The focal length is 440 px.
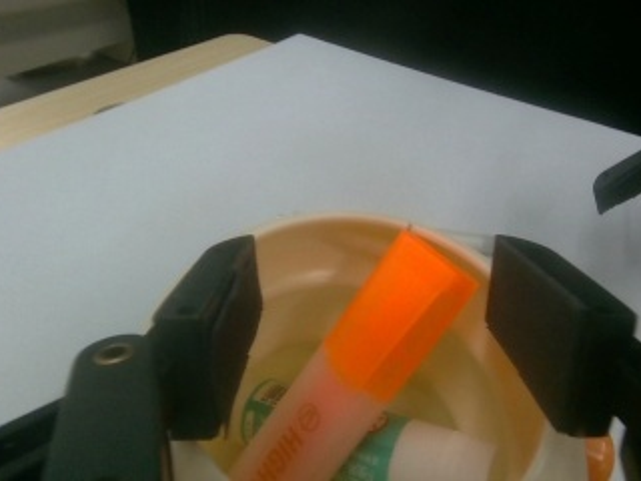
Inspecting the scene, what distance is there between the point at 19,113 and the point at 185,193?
0.212 meters

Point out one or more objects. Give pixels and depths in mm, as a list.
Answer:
- orange highlighter (379,347): 108 mm

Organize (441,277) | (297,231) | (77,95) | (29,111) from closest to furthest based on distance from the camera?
(441,277) → (297,231) → (29,111) → (77,95)

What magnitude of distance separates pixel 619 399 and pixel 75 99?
463mm

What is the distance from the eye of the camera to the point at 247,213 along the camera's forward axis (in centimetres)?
27.3

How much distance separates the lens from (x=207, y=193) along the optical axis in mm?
285

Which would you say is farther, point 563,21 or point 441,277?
point 563,21

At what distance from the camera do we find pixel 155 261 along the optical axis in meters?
0.237

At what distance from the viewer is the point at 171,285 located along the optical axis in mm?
226

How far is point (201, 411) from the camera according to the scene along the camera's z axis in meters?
0.071

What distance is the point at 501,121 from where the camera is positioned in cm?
40.3

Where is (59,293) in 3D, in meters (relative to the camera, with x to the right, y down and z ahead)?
(-0.129, 0.026, 0.217)

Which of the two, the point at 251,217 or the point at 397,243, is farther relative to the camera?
the point at 251,217

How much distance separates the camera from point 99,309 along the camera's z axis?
211mm

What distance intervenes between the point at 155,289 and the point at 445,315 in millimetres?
170

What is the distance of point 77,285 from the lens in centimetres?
22.1

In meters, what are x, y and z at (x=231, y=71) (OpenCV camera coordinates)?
(-0.087, -0.166, 0.427)

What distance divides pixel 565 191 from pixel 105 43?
1.579 meters
